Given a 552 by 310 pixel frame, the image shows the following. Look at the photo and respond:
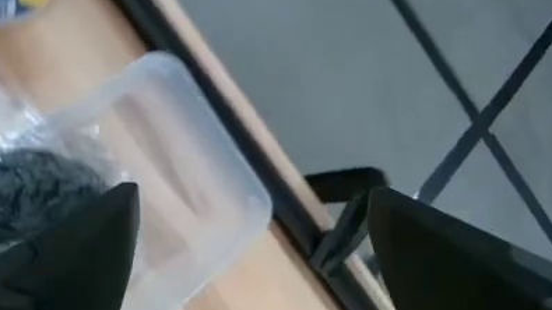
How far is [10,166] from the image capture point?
0.833 ft

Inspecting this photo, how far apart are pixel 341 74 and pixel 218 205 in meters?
1.388

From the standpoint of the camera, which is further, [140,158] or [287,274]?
[287,274]

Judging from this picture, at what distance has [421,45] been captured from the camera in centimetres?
193.0

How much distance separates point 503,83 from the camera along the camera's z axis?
220.9 centimetres

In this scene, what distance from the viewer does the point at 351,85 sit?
1.678m

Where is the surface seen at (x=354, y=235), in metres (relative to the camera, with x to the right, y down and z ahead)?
(0.056, 0.059, 0.350)

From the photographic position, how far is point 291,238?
0.368m

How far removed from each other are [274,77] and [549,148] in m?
1.554

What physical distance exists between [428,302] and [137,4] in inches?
11.37

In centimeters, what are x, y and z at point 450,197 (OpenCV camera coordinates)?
(66.6, 16.1, 188.3)

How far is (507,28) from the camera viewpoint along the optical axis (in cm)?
229.6

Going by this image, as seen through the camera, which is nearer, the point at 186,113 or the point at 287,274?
the point at 186,113

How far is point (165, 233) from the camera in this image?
0.313 metres

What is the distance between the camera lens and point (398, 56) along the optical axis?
72.65 inches

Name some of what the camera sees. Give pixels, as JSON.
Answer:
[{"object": "clear packet", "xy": [11, 204]}, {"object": "small clear bin", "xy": [208, 172]}]

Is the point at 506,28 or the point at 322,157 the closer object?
the point at 322,157

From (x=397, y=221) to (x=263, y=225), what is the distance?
268mm
